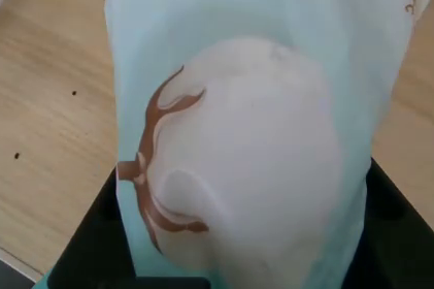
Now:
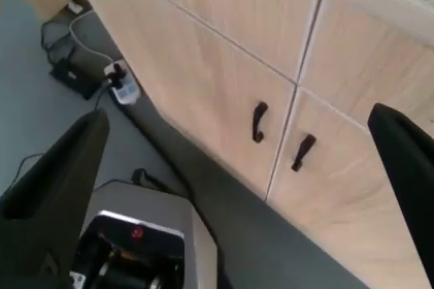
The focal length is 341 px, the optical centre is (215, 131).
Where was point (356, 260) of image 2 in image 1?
out of view
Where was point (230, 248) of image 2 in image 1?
out of view
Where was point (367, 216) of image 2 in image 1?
out of view
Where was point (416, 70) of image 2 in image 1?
out of view
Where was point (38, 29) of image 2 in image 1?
out of view
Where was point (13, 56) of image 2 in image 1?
out of view
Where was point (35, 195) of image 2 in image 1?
on the gripper
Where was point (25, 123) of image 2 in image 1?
out of view
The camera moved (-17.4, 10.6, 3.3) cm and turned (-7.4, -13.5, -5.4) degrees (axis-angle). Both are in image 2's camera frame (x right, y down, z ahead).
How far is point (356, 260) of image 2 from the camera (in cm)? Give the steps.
Same point in image 1: out of view, so can't triangulate
Estimated depth ≈ 80.6 cm
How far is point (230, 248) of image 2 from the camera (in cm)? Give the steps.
Same point in image 1: out of view, so can't triangulate
Estimated depth ≈ 104.3 cm
